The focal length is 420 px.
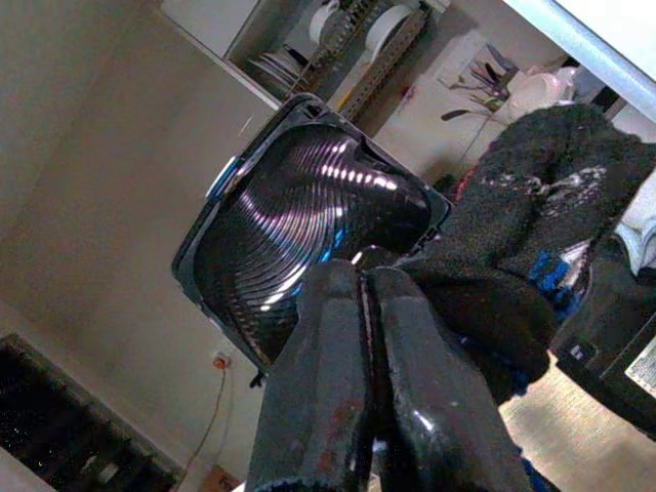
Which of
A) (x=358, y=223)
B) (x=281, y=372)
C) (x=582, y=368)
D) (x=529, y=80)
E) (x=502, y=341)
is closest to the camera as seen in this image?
(x=281, y=372)

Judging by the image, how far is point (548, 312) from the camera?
0.315 ft

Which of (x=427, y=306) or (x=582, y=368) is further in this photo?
(x=582, y=368)

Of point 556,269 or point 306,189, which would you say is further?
point 306,189

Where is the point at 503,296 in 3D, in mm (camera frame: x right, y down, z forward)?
(42, 13, 97)

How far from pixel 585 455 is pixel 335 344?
0.454m

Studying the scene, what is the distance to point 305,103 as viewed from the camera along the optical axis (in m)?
0.862

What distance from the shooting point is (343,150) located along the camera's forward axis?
32.80 inches

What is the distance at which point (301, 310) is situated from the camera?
0.075 m

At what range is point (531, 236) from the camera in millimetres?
107

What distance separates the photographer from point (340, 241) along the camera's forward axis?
2.647ft

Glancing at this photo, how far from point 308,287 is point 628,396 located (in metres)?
0.438

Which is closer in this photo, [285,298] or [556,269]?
[556,269]

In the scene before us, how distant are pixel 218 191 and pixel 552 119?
85.6 cm

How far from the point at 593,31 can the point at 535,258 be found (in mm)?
245

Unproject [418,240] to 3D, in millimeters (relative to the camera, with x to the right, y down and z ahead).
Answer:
(171, -2, 768)

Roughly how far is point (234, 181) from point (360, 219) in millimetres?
304

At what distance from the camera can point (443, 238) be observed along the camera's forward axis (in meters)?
0.116

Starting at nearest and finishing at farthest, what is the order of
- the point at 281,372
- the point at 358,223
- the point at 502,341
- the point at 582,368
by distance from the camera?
1. the point at 281,372
2. the point at 502,341
3. the point at 582,368
4. the point at 358,223

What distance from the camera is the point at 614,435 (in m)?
0.387

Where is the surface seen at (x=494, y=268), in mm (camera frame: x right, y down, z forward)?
(42, 7, 102)

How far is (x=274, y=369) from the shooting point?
2.66 inches

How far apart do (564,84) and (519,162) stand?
1.163 meters
